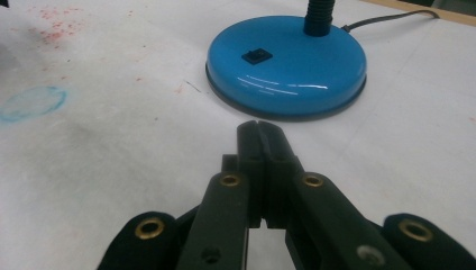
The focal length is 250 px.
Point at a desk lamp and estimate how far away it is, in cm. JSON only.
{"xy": [286, 64], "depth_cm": 19.0}
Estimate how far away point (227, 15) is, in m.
0.32
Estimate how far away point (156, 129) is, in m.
0.18
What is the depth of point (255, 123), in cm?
10.6
